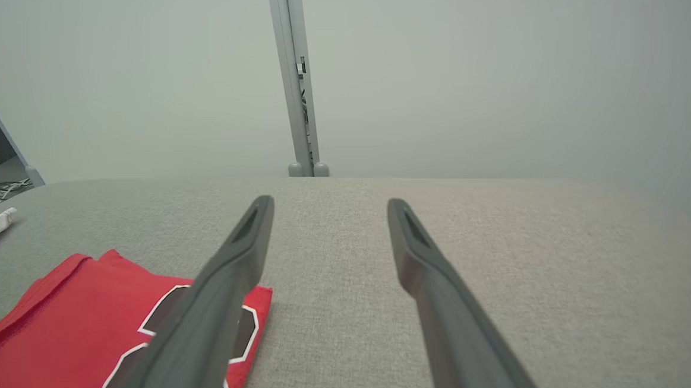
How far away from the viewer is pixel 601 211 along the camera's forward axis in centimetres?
33.8

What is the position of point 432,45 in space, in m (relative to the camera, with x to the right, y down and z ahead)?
(0.172, -0.293, 0.574)

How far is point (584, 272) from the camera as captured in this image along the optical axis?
0.850 feet

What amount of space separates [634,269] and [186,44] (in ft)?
2.73

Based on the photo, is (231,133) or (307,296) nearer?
(307,296)

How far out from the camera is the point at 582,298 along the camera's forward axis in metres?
0.24

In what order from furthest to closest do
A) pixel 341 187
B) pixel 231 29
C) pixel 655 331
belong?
pixel 231 29 → pixel 341 187 → pixel 655 331

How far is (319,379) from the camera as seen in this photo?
0.628 ft

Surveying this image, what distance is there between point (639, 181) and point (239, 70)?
3.091ft

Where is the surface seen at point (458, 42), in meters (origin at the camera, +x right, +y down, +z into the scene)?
(0.218, -0.295, 0.563)

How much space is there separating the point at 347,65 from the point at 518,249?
49.3cm

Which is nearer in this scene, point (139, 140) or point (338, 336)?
point (338, 336)

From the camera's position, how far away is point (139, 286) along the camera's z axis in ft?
0.74

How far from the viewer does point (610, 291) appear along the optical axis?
0.24m

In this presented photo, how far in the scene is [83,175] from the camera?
35.91 inches

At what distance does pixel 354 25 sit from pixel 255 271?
60.8cm

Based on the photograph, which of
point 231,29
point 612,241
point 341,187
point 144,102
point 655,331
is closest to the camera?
point 655,331

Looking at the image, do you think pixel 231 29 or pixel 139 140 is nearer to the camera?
pixel 231 29

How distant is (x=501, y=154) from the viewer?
674mm

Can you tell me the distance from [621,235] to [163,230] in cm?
50.1

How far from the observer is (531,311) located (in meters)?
0.23

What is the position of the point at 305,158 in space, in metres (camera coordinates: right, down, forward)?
(-0.105, -0.095, 0.762)

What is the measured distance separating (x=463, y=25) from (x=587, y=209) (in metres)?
0.40
